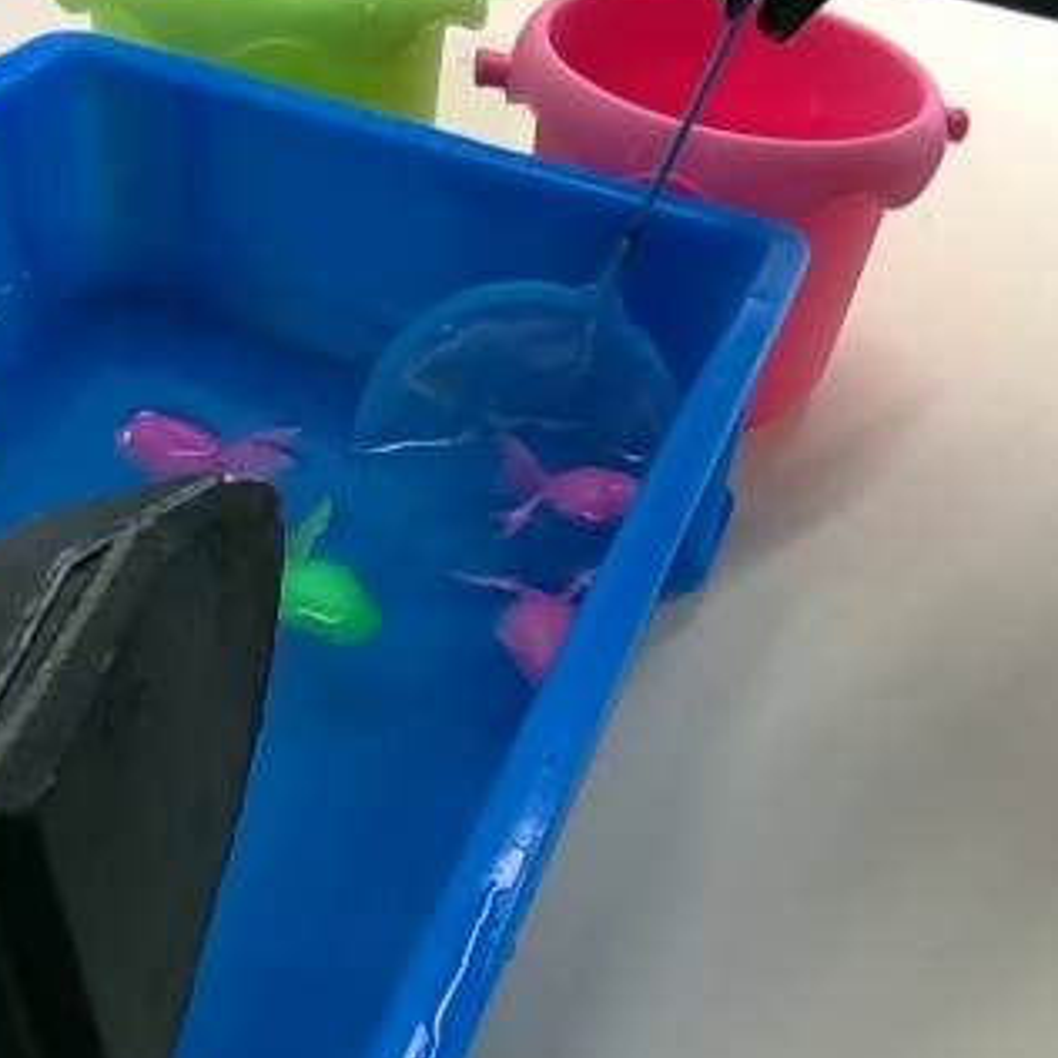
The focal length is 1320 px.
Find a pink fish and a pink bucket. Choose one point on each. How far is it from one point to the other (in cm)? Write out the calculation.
Pink fish: at (175, 450), depth: about 28.9 cm
Pink bucket: at (868, 148), depth: about 28.9 cm
Offset in the image plane: about 16.7 cm
Depth offset = 28.9 - 28.9 = 0.0 cm
Distance = sqrt(offset in the image plane^2 + depth offset^2) = sqrt(16.7^2 + 0.0^2) = 16.7 cm
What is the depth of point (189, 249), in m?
0.321
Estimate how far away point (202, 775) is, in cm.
8.0
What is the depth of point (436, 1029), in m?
0.142
